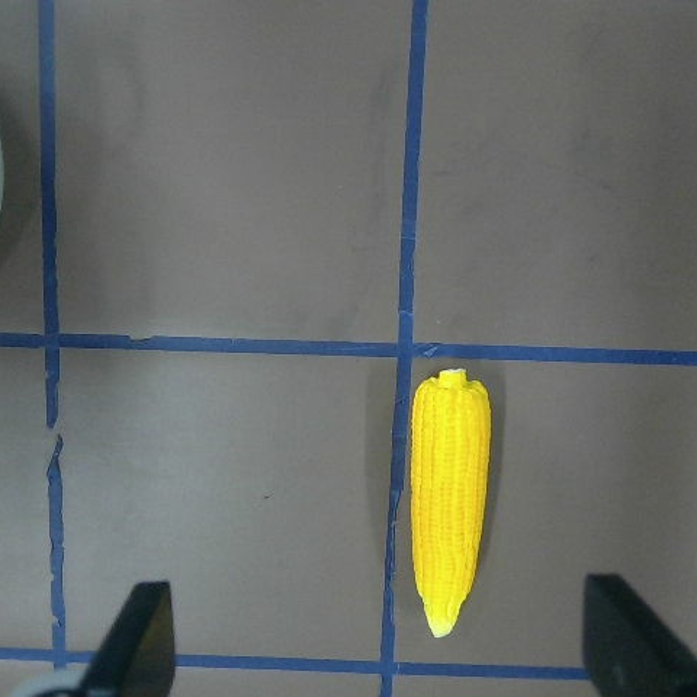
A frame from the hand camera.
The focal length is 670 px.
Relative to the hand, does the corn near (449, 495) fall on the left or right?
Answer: right
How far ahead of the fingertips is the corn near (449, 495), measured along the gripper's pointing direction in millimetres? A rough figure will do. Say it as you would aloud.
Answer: two hundred sixty-four millimetres
